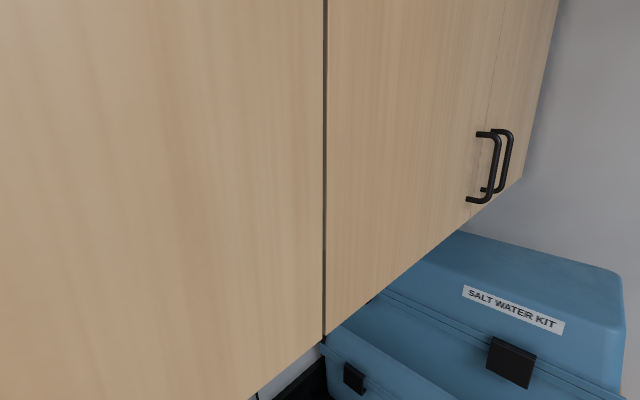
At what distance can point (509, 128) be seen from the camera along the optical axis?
60.8 cm

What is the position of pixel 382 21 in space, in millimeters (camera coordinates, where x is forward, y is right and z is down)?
(224, 48, -137)

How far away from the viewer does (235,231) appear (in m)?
0.17

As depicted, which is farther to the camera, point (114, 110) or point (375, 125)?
point (375, 125)

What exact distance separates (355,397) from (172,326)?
79.6cm

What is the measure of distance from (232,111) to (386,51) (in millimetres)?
151

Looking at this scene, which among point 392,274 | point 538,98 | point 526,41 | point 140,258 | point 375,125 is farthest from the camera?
point 538,98

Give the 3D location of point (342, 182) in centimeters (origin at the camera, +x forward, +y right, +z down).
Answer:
(22.9, 1.8, -1.4)

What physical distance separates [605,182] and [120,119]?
1.02 metres

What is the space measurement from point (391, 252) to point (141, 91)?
0.889ft

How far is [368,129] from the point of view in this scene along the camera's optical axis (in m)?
0.24

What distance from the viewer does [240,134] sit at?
156 mm

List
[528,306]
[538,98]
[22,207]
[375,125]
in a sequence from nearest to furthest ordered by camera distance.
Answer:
[22,207] → [375,125] → [528,306] → [538,98]

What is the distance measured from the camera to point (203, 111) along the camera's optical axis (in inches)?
5.46

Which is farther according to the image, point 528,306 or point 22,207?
point 528,306

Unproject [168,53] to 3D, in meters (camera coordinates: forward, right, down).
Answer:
(0.123, -0.064, -0.062)

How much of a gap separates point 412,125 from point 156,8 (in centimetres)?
23.8

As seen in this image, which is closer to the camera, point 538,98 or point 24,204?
point 24,204

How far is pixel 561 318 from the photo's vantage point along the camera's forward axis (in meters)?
0.43

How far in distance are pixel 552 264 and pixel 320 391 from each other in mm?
708

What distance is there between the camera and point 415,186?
330 millimetres

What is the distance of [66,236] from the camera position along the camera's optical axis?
11.1 centimetres

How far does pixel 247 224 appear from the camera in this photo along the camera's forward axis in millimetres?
171
